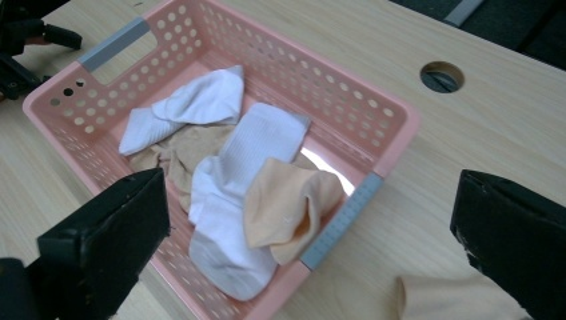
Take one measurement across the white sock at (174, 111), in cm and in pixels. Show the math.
True span ≈ 13.6 cm
Edges: (126, 126), (242, 92)
Span in the image = √((242 − 126)² + (126 − 92)²) = 121 px
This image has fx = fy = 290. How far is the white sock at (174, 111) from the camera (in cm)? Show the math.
Distance from the camera = focal length × true span / span in the image = 290 × 13.6 / 121 = 32.6 cm
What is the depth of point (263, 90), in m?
0.347
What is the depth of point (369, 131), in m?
0.275
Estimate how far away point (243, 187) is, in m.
0.272
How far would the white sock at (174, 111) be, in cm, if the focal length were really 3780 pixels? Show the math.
Distance from the camera = focal length × true span / span in the image = 3780 × 13.6 / 121 = 424.9 cm
